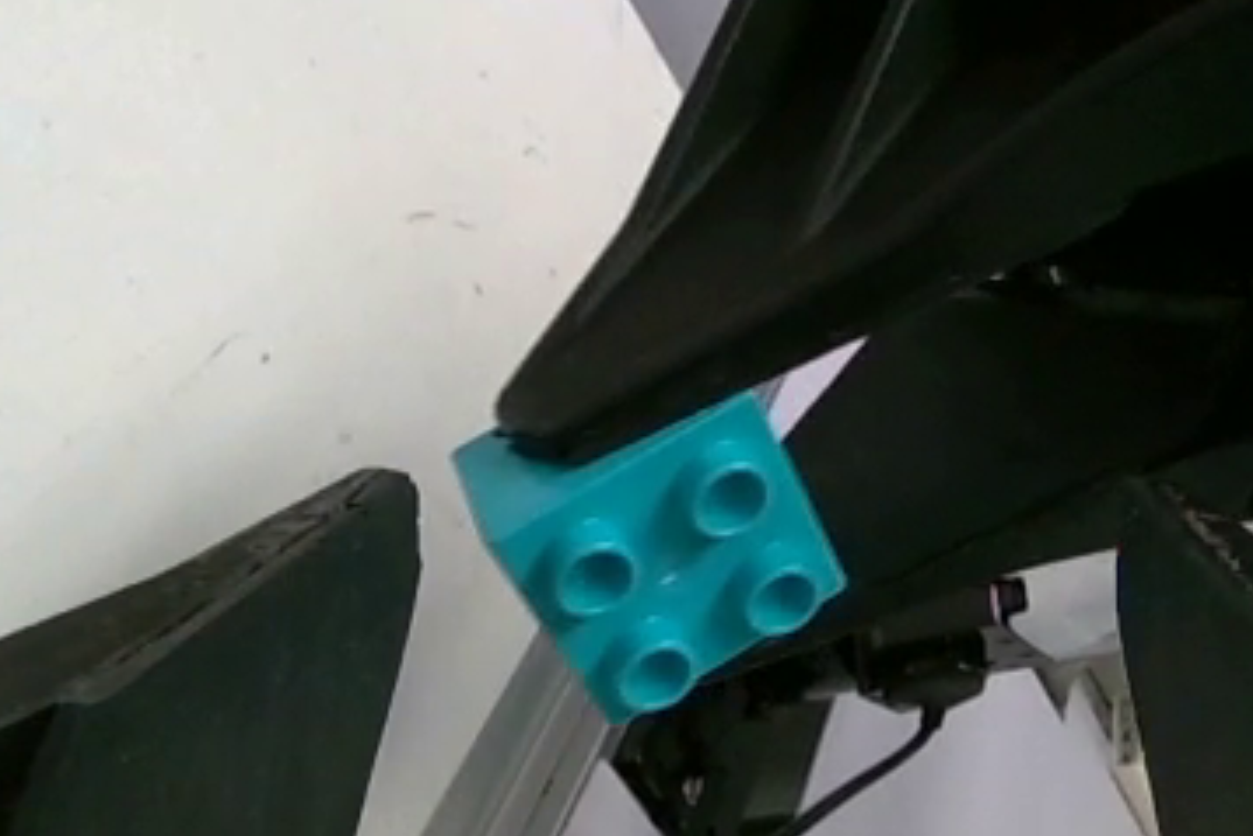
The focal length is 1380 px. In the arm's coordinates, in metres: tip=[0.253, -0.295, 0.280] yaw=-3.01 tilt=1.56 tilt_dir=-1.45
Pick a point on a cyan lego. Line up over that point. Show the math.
Cyan lego: at (663, 557)
Going straight down, the gripper lands at: (760, 500)
Gap right in the image: about -0.005 m
Gap up in the image: about -0.006 m
Image right, in the arm's axes = (cos(yaw), sin(yaw)) = (cos(-3.01), sin(-3.01)) = (-0.991, -0.131)
Image up, in the arm's axes = (-sin(yaw), cos(yaw)) = (0.131, -0.991)
Move = gap right * image right + gap up * image up = -0.005 * (-0.991, -0.131) + (-0.006) * (0.131, -0.991) = (0.004, 0.007) m
New position = tip + move = (0.253, -0.295) + (0.004, 0.007) = (0.257, -0.288) m
Distance to move = sqrt(0.004^2 + 0.007^2) = 0.008 m
Lined up to begin with (within 0.02 m)? 0.008 < 0.02, so yes
